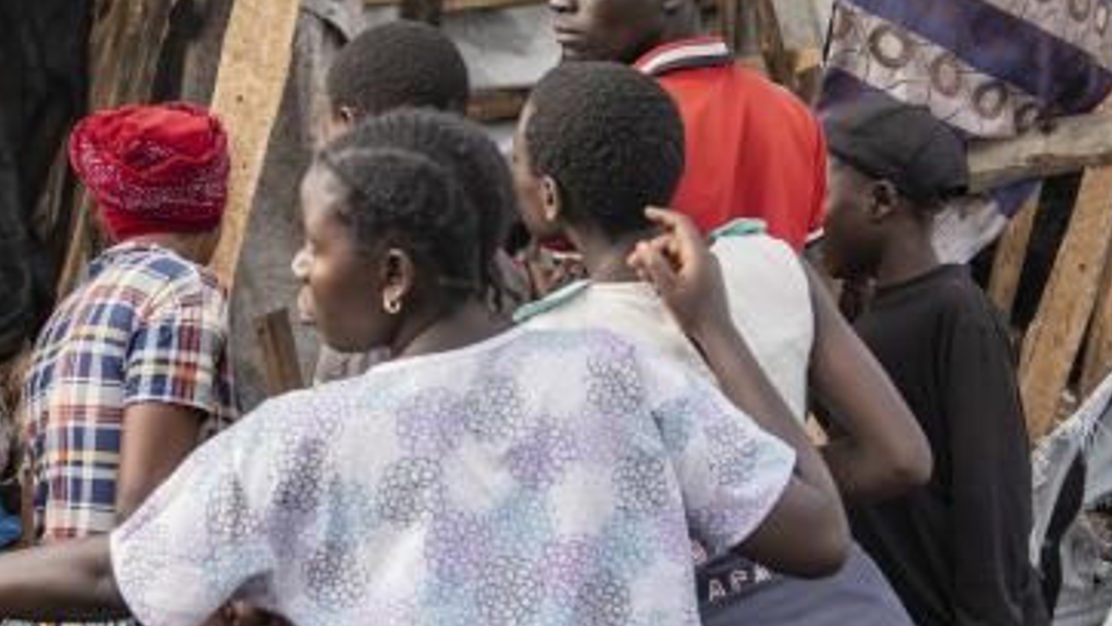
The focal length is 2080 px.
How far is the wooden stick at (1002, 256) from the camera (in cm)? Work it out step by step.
Edges: (1026, 184), (999, 309)
Real size ≈ 36.2 cm
Apparent size = √((1026 − 999)² + (309 − 184)²) = 128 px
Depth = focal length × real size ÷ apparent size = 2080 × 36.2 ÷ 128 = 588.2 cm
